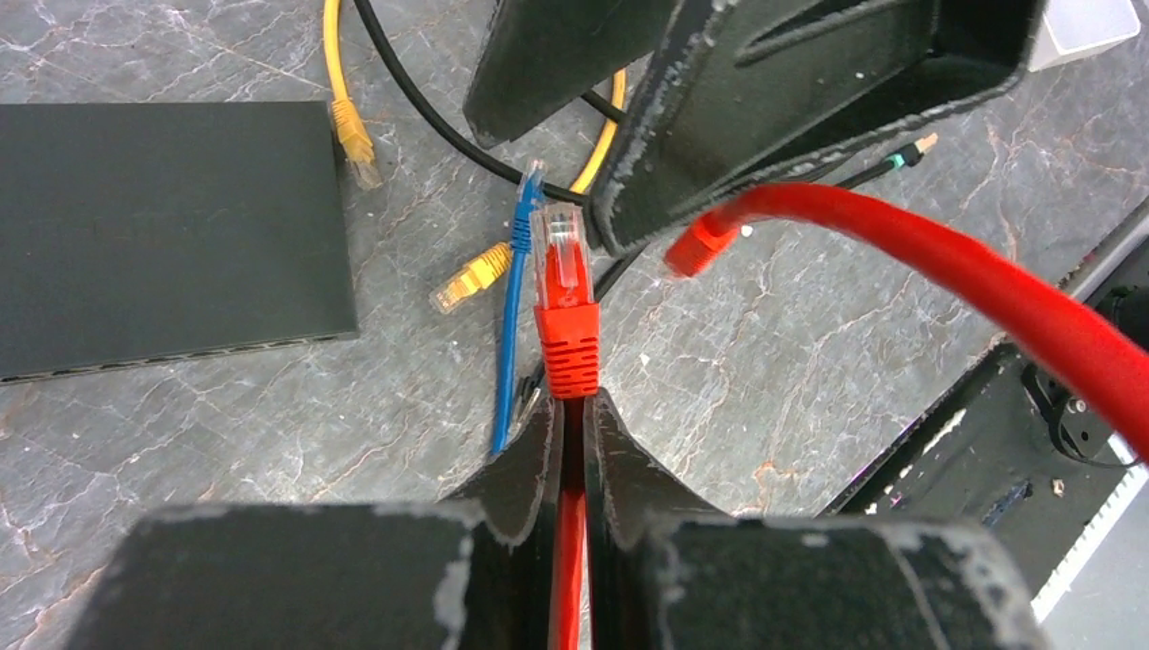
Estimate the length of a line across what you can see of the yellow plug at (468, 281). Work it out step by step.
Real span ≈ 4.2 cm
Endpoints: (434, 304), (510, 253)
Span in pixels = √((510 − 434)² + (304 − 253)²) = 92 px
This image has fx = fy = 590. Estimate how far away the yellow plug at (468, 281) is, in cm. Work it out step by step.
Distance = focal length × real span ÷ span in pixels = 590 × 4.2 ÷ 92 = 26.9 cm
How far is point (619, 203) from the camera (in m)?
0.096
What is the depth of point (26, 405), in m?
0.220
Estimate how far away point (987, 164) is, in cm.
40.0
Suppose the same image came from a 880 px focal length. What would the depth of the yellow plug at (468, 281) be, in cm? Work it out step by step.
Distance = focal length × real span ÷ span in pixels = 880 × 4.2 ÷ 92 = 40.2 cm
